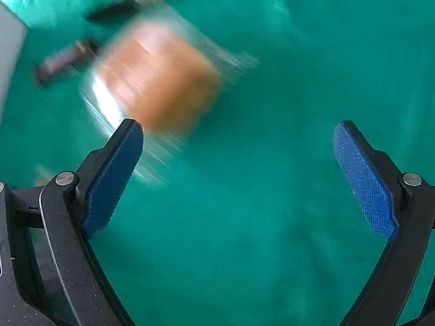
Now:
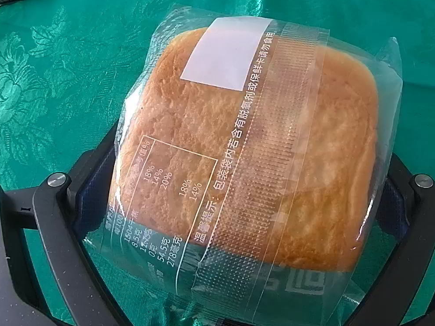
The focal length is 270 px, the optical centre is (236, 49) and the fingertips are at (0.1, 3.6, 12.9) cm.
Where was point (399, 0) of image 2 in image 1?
out of view
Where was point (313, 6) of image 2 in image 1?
[319, 0]
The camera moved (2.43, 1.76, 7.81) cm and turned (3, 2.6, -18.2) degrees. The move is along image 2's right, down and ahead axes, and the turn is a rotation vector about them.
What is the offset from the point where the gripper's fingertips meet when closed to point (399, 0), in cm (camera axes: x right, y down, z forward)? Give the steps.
Match in image 1: out of view, so can't triangulate
Depth ≈ 15.9 cm
Right of the camera ≈ 11.2 cm
Down from the camera ≈ -3.4 cm
Offset = (right, down, depth) - fingertips = (11.2, -3.4, 15.9) - (0.1, 3.6, 12.9) = (11.1, -7.0, 3.0) cm
Would the fingertips close on that exact spot? no
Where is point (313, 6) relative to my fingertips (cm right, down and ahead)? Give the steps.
Match in image 1: (319, 0)
Lens distortion: small
Without the rotation = (319, 0) rotated by (-3, -2.6, 18.2) degrees = (314, 41)
Shift in y = 41 - 6 = 35 px
Pixels from centre = 41 - 49 = -8 px
Depth = (focal length * move down - pixels from centre * move ahead) / shift = (270 * 1.76 - (-8) * 7.81) / 35 = (475.2 - (-62.48)) / 35 = 537.68 / 35 = 15.4 cm
Right of the camera = (x - centre x) * depth / focal length = (313 - 236) * 15.4 / 270 = 4.4 cm
Down from the camera = (y - centre y) * depth / focal length = (6 - 49) * 15.4 / 270 = -2.5 cm
Offset = (right, down, depth) - fingertips = (4.4, -2.5, 15.4) - (0.1, 3.6, 12.9) = (4.3, -6.1, 2.5) cm
Would the fingertips close on that exact spot? no
